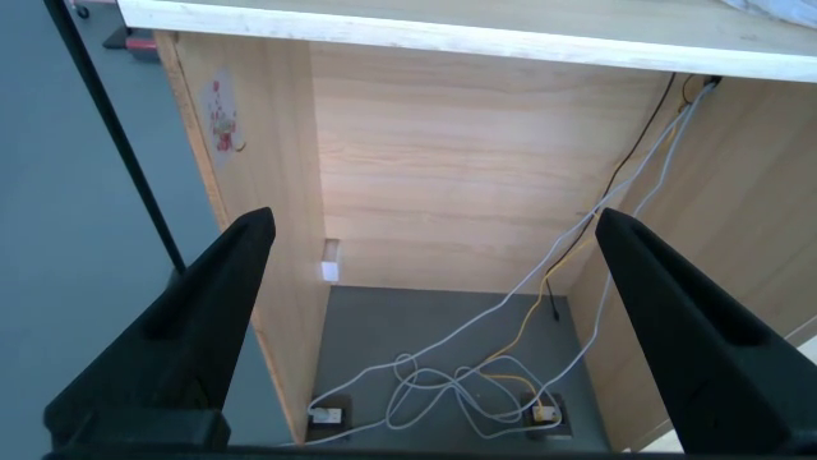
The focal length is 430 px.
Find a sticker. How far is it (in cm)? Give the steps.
Location: (217, 100)
Edges: (212, 79), (229, 159)
Apparent span = √((229 − 212)² + (159 − 79)²) = 82 px
Actual span ≈ 7.9 cm
Distance from the camera = focal length × actual span ÷ apparent span = 430 × 7.9 ÷ 82 = 41.4 cm
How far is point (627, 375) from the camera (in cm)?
106.2
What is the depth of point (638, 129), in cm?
95.3
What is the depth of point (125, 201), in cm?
150.6
